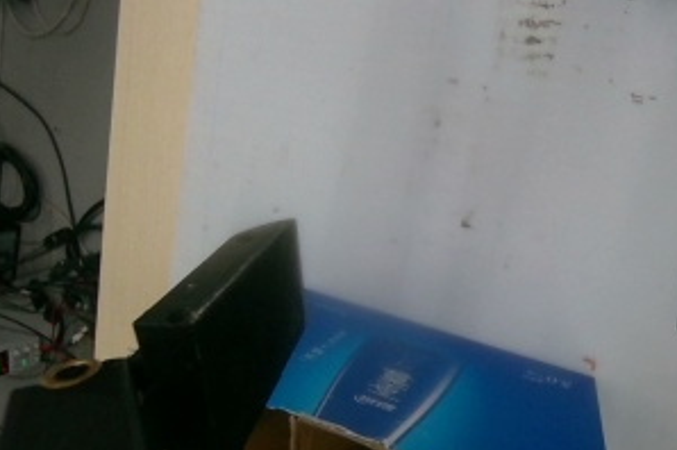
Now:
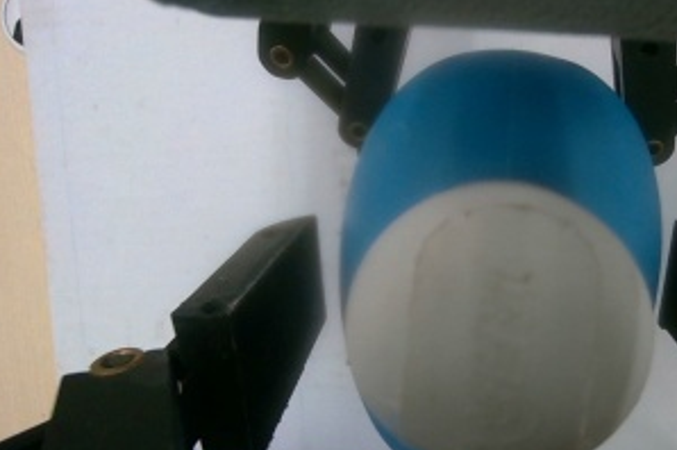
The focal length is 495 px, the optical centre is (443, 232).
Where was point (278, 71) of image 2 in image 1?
moved
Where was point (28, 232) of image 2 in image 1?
[179, 39]
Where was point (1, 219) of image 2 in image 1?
[157, 22]
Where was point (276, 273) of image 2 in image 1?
on the gripper
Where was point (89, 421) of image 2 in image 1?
on the gripper
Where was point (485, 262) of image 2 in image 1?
out of view
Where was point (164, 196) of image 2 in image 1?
[317, 20]
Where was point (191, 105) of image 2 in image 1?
out of view
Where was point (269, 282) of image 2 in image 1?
on the gripper
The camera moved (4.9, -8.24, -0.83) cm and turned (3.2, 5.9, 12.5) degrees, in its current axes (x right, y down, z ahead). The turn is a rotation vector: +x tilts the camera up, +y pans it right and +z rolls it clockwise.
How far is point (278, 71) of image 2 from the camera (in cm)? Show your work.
In image 1: it moved, so can't triangulate
Depth ≈ 8.6 cm
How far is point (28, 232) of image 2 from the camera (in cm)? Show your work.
In image 1: (179, 39)
Lens distortion: small
Without the rotation = (179, 39) rotated by (-3.2, -5.9, -12.5) degrees = (80, 128)
Shift in y = 128 - 232 = -104 px
Pixels from centre = 128 - 232 = -104 px
Depth = (focal length * move down - pixels from centre * move ahead) / shift = (495 * (-8.24) - (-104) * (-0.83)) / (-104) = (-4078.8 - 86.32) / (-104) = -4165.12 / (-104) = 40.0 cm
